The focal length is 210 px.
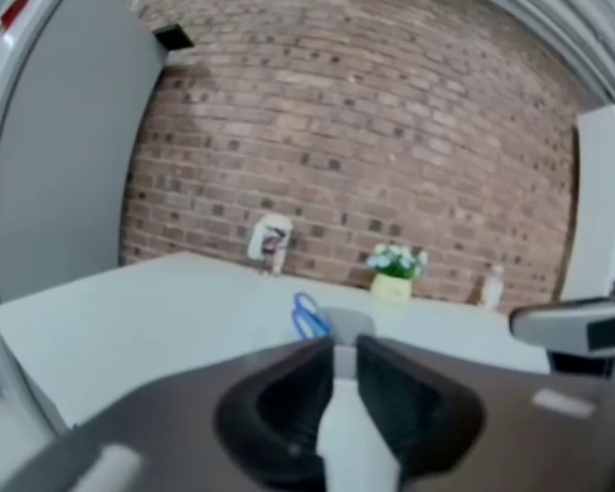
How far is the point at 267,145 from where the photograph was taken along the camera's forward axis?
0.658m

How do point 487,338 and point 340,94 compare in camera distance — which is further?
point 340,94

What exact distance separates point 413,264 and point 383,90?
62.6 centimetres

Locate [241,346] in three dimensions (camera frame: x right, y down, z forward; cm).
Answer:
(-10.7, 15.8, 31.0)

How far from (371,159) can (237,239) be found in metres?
0.534

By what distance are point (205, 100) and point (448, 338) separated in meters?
1.085

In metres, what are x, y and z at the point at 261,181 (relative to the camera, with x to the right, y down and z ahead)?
(-0.157, -0.216, 0.675)

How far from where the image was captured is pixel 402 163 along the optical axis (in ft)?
2.065

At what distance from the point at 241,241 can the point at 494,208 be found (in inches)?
38.79

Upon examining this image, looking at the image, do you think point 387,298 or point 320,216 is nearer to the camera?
point 387,298

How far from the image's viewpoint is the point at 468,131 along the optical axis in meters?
0.586

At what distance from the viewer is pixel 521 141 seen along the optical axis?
0.560 m

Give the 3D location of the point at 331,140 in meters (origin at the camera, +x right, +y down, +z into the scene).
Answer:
(0.073, -0.356, 0.639)

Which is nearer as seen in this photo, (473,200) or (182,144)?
(473,200)

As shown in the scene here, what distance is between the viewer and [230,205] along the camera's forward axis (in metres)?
0.694

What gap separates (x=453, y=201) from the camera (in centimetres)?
63.1

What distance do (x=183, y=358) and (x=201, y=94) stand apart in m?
0.856

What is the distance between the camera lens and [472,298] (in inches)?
26.58

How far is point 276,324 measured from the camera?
39.3 centimetres

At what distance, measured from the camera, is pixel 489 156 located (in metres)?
0.590

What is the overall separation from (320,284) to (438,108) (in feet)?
2.586
